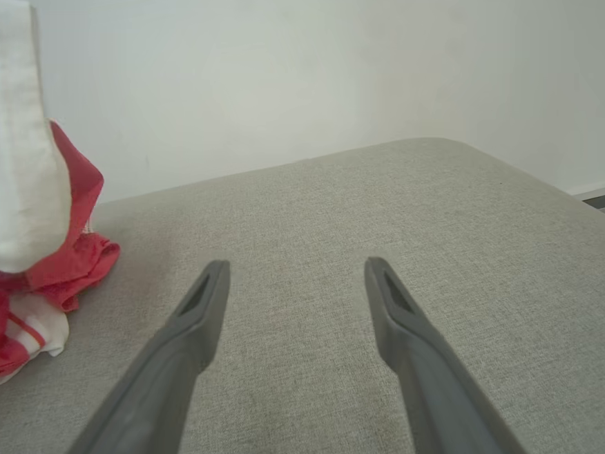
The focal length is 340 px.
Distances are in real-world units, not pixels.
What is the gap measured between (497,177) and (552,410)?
26.3 cm

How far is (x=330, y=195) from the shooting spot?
1.141 ft

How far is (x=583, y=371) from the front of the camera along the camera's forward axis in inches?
6.21

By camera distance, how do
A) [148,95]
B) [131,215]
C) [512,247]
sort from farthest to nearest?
[148,95]
[131,215]
[512,247]

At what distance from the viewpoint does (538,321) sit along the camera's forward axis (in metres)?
0.186

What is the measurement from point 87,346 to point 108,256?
0.294 ft

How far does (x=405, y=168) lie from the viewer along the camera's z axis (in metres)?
0.390

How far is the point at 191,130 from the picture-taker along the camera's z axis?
0.586m

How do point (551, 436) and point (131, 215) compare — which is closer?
point (551, 436)

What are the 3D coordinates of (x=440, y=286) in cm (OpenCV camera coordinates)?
(9.3, 4.0, 21.9)

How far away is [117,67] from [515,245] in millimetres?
583

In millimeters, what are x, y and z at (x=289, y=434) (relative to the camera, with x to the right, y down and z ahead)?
(-6, 101, 153)

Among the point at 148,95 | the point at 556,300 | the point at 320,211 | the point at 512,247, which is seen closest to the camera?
the point at 556,300

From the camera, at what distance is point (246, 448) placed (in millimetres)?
151

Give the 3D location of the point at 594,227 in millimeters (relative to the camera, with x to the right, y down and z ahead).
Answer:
(232, 0, 255)

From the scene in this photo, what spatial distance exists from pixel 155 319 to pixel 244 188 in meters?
0.208

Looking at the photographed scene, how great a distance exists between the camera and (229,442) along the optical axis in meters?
0.154

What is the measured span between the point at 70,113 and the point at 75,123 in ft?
0.049

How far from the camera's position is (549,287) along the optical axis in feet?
0.681

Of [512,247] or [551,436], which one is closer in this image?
[551,436]

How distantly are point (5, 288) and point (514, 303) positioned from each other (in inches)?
13.03

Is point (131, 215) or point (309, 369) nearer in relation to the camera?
point (309, 369)

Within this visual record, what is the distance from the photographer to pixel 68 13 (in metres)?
0.492
